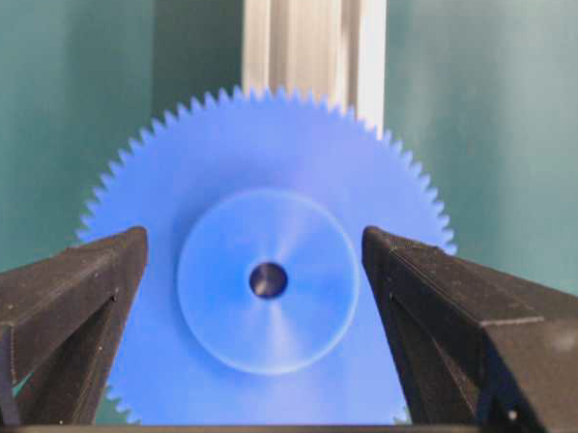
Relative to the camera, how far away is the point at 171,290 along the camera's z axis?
216 mm

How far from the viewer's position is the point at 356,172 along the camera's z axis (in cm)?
21.7

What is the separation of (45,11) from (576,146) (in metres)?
0.25

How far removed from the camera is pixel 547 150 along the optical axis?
27.8cm

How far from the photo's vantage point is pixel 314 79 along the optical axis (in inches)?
9.90

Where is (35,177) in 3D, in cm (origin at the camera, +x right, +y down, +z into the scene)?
(-11.7, -1.8, 27.9)

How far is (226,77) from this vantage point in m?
0.28

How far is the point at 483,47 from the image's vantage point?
282mm

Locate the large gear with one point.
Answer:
[262, 363]

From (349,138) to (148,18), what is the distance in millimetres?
121

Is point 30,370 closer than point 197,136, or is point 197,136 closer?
point 30,370

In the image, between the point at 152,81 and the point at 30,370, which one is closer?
the point at 30,370

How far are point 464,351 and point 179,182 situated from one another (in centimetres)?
13.7

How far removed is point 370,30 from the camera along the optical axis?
0.25m

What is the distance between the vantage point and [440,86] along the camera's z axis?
0.924 ft

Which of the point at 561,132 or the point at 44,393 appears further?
the point at 561,132

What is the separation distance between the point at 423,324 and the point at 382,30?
0.538ft

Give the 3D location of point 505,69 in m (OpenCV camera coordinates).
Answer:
(0.098, -0.067, 0.281)
